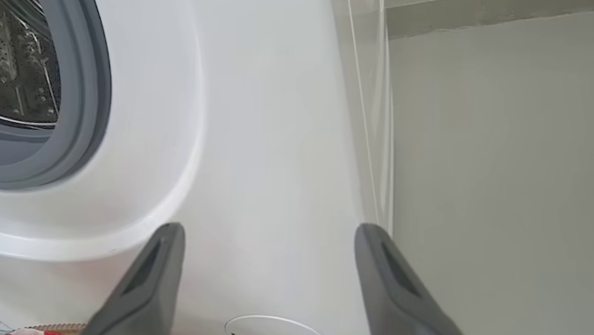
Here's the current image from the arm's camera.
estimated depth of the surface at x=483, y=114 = 70.1 centimetres
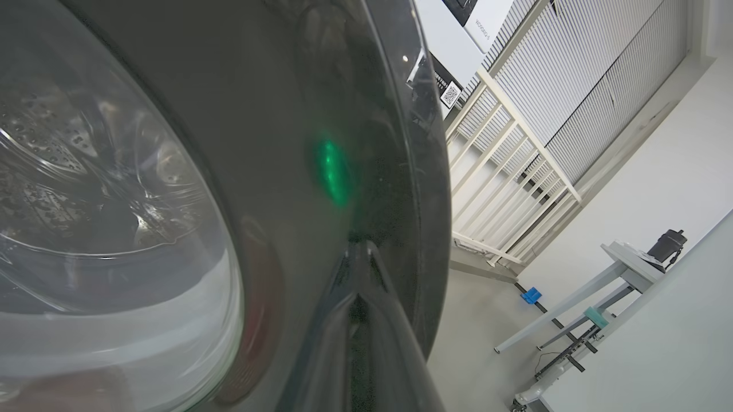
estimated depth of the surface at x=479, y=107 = 132.8 centimetres
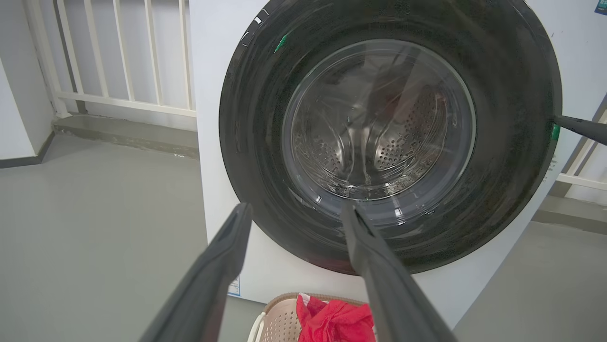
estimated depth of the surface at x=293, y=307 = 43.5 centimetres
